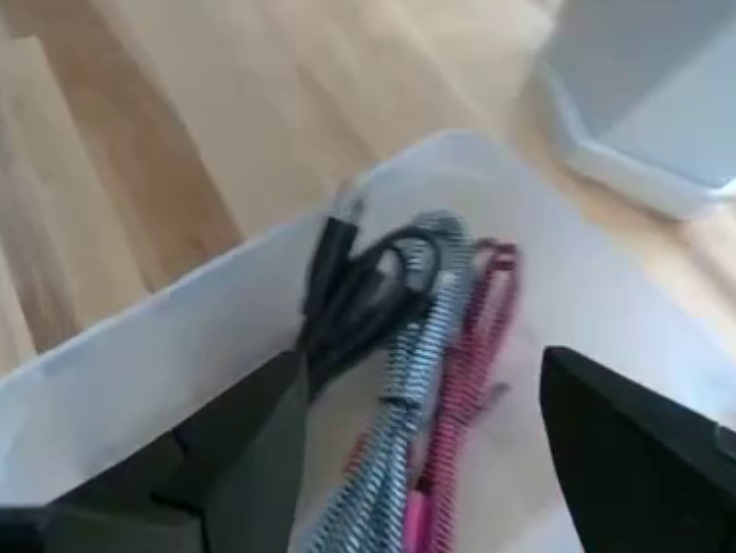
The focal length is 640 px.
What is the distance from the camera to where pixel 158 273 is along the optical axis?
26.1 centimetres

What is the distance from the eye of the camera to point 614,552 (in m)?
0.08

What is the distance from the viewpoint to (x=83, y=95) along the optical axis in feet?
0.99

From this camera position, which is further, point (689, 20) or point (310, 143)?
point (310, 143)

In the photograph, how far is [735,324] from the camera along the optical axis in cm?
28.7

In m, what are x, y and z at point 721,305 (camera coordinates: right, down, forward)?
(0.161, 0.013, 0.291)

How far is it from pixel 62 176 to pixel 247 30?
0.421 feet

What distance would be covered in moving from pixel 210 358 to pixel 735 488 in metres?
0.20

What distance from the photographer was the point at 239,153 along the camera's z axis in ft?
0.98

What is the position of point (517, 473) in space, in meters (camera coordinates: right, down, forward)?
(0.056, 0.073, 0.240)

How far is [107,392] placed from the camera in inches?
9.08

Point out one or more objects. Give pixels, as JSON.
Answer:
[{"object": "clear plastic container", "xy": [123, 401]}]

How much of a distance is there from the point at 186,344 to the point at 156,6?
0.20m

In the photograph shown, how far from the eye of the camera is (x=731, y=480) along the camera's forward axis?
6.2 cm

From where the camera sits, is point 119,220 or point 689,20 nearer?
point 689,20

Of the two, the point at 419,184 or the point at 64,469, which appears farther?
the point at 419,184

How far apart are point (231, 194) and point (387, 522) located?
0.530 ft

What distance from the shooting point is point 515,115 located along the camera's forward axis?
1.100ft
